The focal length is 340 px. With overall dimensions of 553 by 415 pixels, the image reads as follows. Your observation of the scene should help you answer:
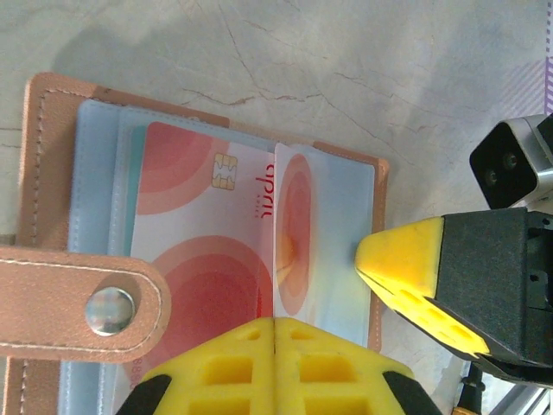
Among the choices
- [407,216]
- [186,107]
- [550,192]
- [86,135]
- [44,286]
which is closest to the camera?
[44,286]

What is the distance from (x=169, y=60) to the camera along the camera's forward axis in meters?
0.110

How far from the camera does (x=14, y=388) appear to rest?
0.083 m

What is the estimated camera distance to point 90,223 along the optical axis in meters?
0.089

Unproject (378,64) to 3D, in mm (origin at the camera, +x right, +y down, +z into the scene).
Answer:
(58, -79, 185)

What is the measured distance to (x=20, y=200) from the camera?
0.270ft

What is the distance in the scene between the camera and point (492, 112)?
298mm

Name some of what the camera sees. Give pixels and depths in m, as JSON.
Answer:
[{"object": "card holder", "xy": [39, 190], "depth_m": 0.083}]

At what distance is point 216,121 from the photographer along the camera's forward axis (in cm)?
12.1

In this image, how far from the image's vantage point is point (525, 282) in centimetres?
12.7

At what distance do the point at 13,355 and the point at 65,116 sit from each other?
0.058m

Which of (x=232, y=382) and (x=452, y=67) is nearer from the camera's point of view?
(x=232, y=382)

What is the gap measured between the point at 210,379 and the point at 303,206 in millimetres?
88

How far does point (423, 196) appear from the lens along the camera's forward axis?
221mm

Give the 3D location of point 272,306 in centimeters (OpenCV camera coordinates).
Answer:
(0.0, 3.7, 13.0)

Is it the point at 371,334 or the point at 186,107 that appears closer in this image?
the point at 186,107

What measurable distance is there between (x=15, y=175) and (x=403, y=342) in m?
0.213

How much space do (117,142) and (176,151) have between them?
0.055 ft
